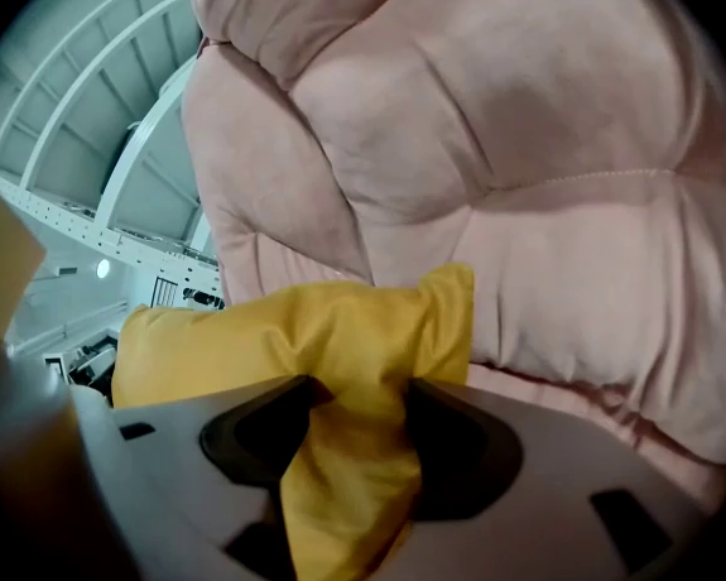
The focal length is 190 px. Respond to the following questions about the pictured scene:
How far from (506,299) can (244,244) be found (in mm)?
237

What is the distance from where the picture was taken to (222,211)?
0.166 metres

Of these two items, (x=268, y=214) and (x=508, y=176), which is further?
(x=268, y=214)

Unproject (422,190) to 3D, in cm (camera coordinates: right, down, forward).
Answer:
(3.4, -5.7, 9.8)

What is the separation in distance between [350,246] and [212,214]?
16.1cm

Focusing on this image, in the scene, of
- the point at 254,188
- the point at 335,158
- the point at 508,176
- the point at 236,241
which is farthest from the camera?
the point at 236,241

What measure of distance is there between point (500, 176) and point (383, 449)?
0.473ft

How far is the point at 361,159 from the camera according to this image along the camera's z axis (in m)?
0.106

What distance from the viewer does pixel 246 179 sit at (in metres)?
0.148

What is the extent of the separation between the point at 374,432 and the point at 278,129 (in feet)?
0.768

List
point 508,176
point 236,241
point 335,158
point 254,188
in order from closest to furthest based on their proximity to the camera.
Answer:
point 508,176, point 335,158, point 254,188, point 236,241

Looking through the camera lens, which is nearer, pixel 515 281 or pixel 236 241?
pixel 515 281

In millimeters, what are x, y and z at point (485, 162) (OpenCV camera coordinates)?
(58, -60, 71)

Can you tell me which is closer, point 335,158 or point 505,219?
point 505,219

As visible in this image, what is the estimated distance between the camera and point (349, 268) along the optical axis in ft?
0.653

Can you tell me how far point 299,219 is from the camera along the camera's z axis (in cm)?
16.5

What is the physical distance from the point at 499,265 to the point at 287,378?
123 millimetres

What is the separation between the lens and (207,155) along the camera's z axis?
0.139 m

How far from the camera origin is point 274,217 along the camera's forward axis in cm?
16.6

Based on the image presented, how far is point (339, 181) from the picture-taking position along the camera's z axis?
13.7 centimetres

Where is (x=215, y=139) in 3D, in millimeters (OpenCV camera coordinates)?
(-148, -152, 130)

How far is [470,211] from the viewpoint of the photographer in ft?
0.309
